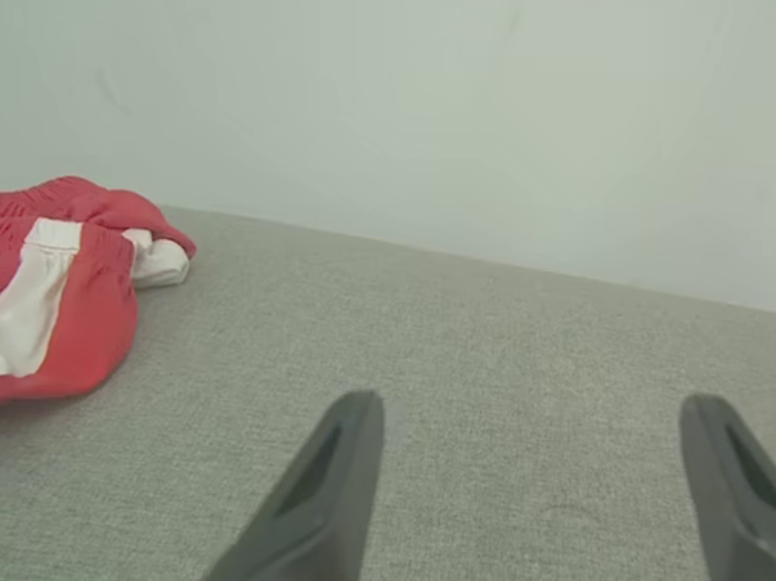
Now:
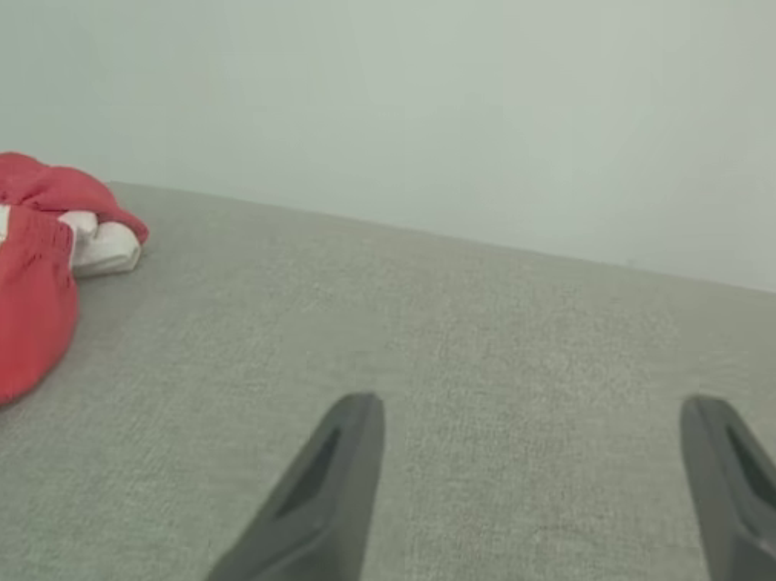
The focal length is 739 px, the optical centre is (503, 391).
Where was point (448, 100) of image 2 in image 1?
[462, 131]
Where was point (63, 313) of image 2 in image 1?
[127, 318]
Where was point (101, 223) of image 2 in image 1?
[156, 240]
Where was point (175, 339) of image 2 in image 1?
[223, 343]
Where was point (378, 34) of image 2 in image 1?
[398, 70]
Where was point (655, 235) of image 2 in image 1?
[656, 257]
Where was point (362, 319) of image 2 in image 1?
[389, 328]
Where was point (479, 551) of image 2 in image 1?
[496, 524]
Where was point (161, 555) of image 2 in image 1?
[222, 523]
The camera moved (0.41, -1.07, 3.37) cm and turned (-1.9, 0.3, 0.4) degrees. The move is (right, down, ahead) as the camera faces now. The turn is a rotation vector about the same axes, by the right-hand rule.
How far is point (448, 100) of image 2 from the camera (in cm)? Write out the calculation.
In image 1: (462, 131)
Lens distortion: small
Without the rotation = (462, 131) rotated by (1.9, -0.3, -0.4) degrees = (456, 103)
Disparity in x = 456 - 448 = 8 px, too small to triangulate
Estimated depth ≈ 56.7 cm
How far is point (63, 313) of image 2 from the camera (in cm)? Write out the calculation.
In image 1: (127, 318)
Lens distortion: small
Without the rotation = (127, 318) rotated by (1.9, -0.3, -0.4) degrees = (120, 296)
Disparity in x = 120 - 63 = 57 px
Pixels from centre = 120 - 503 = -383 px
Depth = (focal length × move right - pixels from centre × move ahead) / disparity = (739 × 0.41 - (-383) × 3.37) / 57 = (302.99 - (-1290.71)) / 57 = 1593.7 / 57 = 28.0 cm
